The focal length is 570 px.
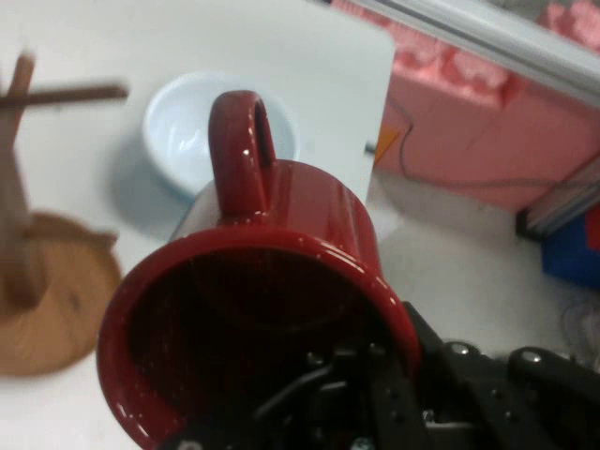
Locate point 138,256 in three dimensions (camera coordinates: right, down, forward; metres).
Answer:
(-0.142, 0.028, 0.499)

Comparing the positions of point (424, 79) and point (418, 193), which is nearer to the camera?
point (424, 79)

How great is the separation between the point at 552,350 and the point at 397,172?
524mm

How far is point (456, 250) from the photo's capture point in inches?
51.45

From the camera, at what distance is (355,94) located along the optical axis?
26.38 inches

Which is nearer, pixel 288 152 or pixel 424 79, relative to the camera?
pixel 288 152

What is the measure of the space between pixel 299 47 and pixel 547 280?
951 millimetres

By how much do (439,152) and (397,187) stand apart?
0.14 m

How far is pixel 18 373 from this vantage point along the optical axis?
426mm

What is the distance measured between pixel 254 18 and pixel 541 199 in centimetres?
90.5

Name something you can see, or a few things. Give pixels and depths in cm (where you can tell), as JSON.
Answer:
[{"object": "bowl", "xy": [188, 131], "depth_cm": 54.9}, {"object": "mug tree", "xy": [28, 216], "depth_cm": 32.8}, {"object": "red mug", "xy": [282, 272]}]

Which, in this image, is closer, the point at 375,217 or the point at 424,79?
the point at 424,79

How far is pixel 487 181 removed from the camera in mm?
1310

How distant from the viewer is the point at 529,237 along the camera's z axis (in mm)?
1380

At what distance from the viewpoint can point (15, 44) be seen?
1.846 ft

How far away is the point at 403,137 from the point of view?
1.23m

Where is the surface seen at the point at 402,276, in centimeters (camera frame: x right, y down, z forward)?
(22.2, 11.3, 123.4)

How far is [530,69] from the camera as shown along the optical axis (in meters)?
0.94
